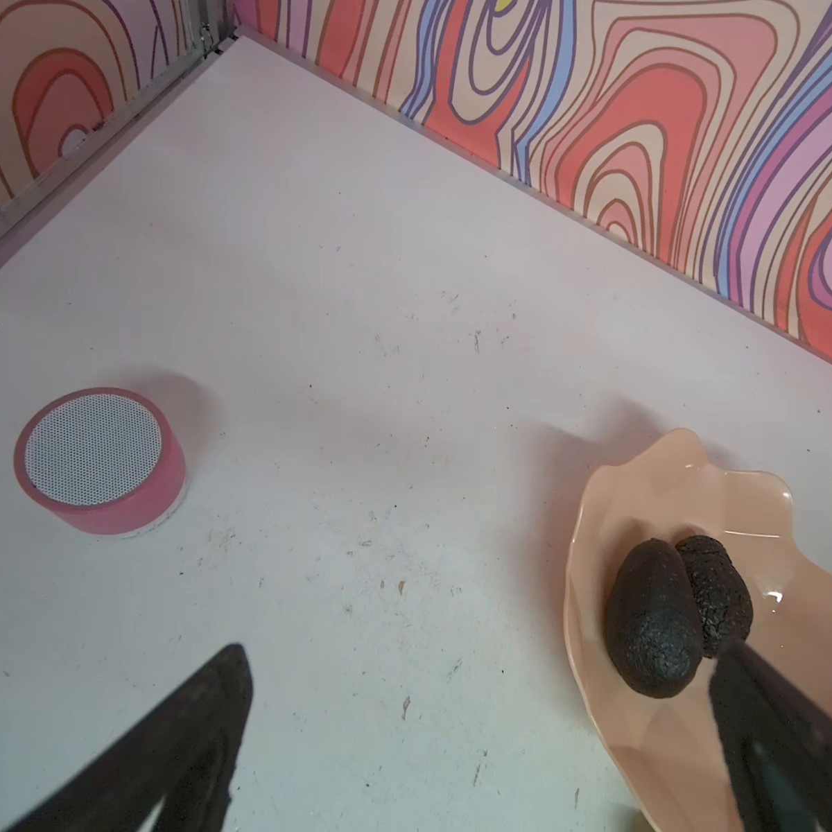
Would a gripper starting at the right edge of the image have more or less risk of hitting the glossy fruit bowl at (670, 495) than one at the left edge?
more
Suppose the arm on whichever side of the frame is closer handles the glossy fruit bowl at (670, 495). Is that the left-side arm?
no
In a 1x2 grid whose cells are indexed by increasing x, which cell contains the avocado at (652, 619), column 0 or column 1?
column 1
